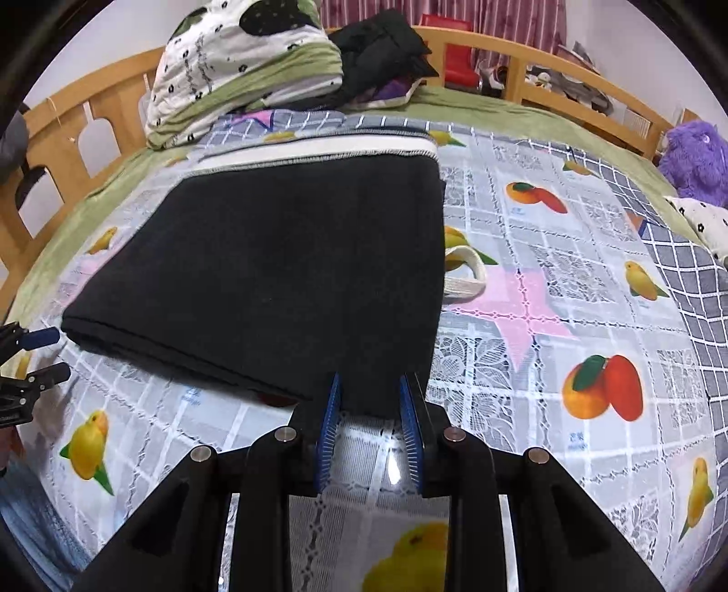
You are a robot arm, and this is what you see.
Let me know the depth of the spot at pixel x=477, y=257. Approximately 212mm.
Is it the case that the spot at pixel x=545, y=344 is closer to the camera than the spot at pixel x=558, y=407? No.
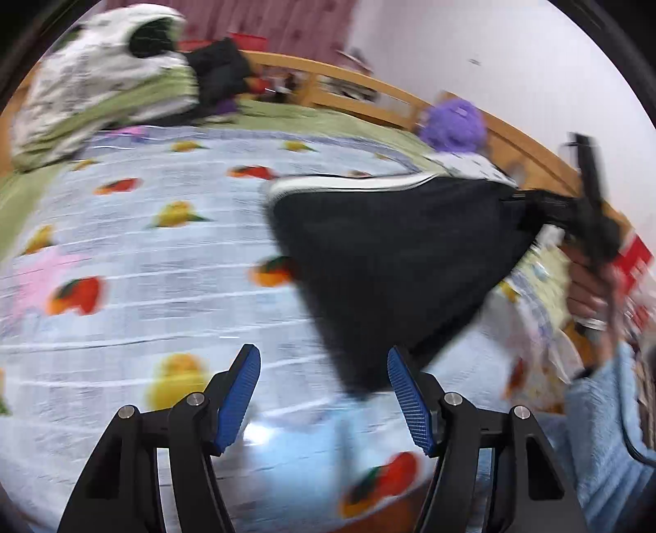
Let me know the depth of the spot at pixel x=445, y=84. Approximately 1103mm.
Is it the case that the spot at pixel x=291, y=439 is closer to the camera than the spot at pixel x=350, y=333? Yes.
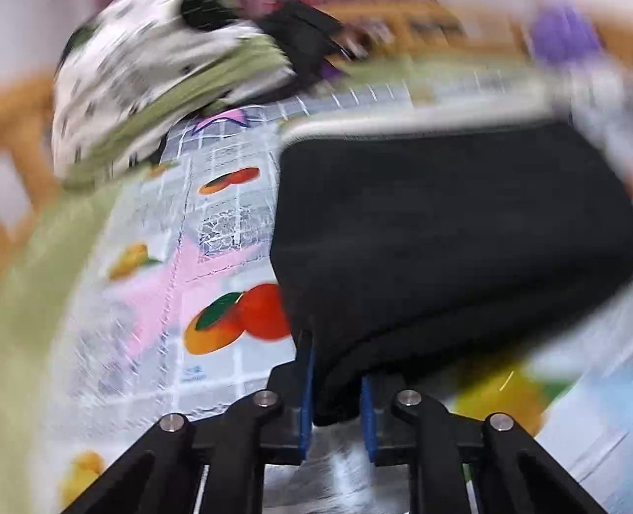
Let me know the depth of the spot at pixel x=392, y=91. Approximately 653mm.
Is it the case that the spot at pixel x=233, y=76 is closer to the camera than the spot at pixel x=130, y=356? No.
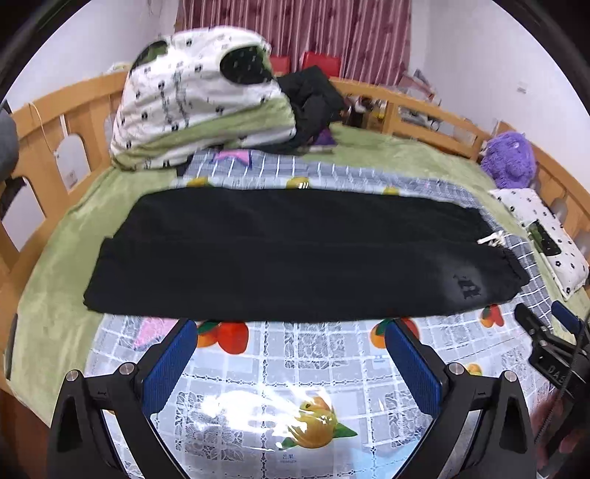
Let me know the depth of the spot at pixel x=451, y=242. Approximately 395mm.
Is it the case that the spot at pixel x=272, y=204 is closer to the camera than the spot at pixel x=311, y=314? No.
